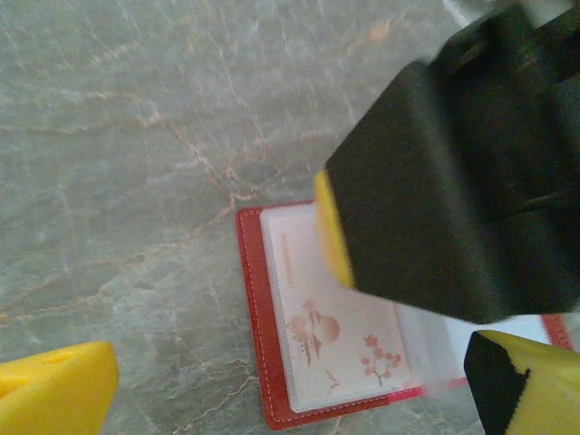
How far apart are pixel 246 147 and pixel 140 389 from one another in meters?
0.13

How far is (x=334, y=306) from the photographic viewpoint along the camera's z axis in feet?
0.59

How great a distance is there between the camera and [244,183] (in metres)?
0.20

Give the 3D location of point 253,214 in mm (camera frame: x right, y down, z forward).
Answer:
(-17, -2, 185)

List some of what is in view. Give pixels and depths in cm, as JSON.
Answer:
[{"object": "pale credit card", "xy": [335, 336], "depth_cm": 17.6}]

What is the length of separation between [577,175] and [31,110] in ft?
0.79

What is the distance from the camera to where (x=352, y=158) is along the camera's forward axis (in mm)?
94

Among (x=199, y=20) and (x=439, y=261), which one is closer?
(x=439, y=261)

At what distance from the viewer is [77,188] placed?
186 mm

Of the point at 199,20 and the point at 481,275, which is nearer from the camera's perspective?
the point at 481,275

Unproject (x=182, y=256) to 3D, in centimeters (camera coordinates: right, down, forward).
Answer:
(-5.2, 2.0, 18.0)

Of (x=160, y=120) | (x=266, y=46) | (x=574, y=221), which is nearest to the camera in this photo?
(x=574, y=221)

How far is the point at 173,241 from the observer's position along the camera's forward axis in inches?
7.18

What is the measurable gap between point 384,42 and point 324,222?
0.18 meters

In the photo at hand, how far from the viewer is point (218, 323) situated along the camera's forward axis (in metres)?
0.17

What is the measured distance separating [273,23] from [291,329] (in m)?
0.19

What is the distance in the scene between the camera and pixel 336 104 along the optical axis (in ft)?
0.71

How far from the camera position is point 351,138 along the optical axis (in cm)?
9.4
